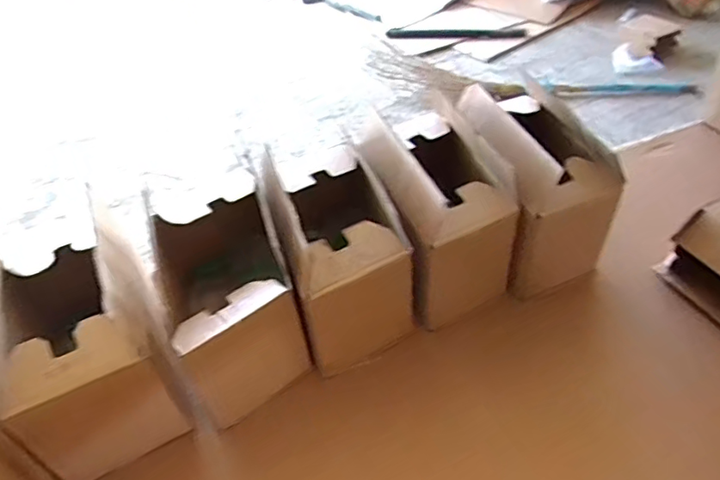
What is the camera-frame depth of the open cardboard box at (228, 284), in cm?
65.5
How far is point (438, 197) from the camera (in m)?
0.670
